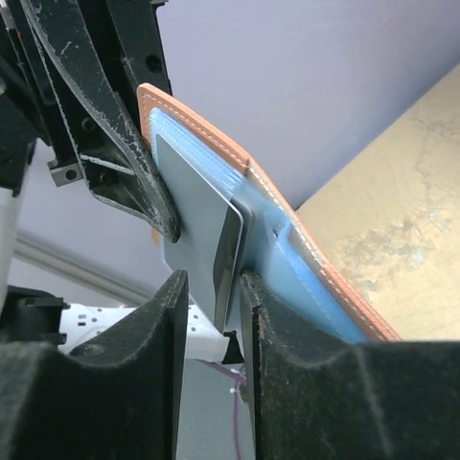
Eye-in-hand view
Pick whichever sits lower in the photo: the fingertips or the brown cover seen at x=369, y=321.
The brown cover seen at x=369, y=321.
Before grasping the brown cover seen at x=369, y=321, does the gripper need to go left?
No.
